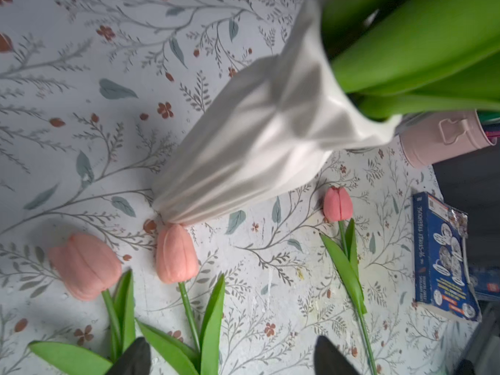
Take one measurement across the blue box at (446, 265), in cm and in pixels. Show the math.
Physical span ≈ 19.7 cm
Opposite edges: (445, 204), (448, 316)
Span in pixels = √((448 − 445)² + (316 − 204)²) = 112 px
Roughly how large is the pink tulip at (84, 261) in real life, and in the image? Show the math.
Physical span ≈ 3.9 cm
Opposite edges: (69, 237), (103, 290)
Span in pixels = √((103 − 69)² + (290 − 237)²) = 63 px
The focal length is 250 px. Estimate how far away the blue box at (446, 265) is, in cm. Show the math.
Depth = focal length × physical span ÷ span in pixels = 250 × 19.7 ÷ 112 = 44.0 cm
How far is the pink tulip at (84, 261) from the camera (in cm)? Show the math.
Depth = focal length × physical span ÷ span in pixels = 250 × 3.9 ÷ 63 = 15.5 cm
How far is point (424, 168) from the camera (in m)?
0.532
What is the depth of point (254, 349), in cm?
24.5
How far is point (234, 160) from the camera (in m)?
0.108
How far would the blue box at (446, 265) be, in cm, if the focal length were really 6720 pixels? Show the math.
Depth = focal length × physical span ÷ span in pixels = 6720 × 19.7 ÷ 112 = 1182.0 cm
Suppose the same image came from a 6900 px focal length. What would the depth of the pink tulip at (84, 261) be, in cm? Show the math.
Depth = focal length × physical span ÷ span in pixels = 6900 × 3.9 ÷ 63 = 427.1 cm
